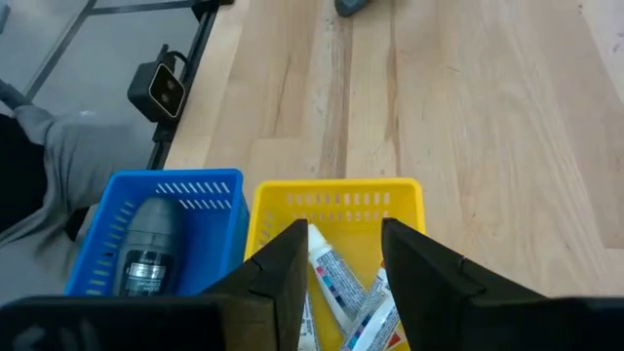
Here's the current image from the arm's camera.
**Question:** Would someone who claims the blue basket at pixel (207, 189) lies right of the image centre be mistaken?
**Answer:** Yes

**Question:** If this image were displayed mirrored, would the part of the blue basket at pixel (207, 189) show up on the right or left half?
**Answer:** Right

